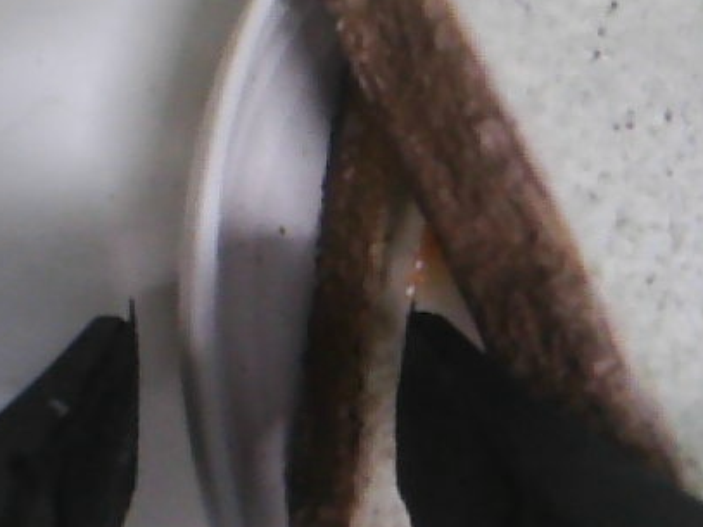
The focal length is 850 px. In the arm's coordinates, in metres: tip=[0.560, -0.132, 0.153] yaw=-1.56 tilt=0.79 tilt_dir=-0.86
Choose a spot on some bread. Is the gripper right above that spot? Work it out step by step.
Bread: at (582, 107)
Where the gripper would land: (159, 395)
Error right in the image ≈ 0.044 m
Error up in the image ≈ 0.048 m
Image right, in the arm's axes = (cos(yaw), sin(yaw)) = (cos(-1.56), sin(-1.56)) = (0.011, -1.000)
Image up, in the arm's axes = (-sin(yaw), cos(yaw)) = (1.000, 0.011)
Move = error right × image right + error up × image up = 0.044 × (0.011, -1.000) + 0.048 × (1.000, 0.011) = (0.048, -0.043) m
Goal = tip + move = (0.560, -0.132) + (0.048, -0.043) = (0.608, -0.175) m
Length of the move = √(0.048² + (-0.043)²) = 0.064 m
Lined up (within 0.02 m)? 0.064 ≥ 0.02, so no
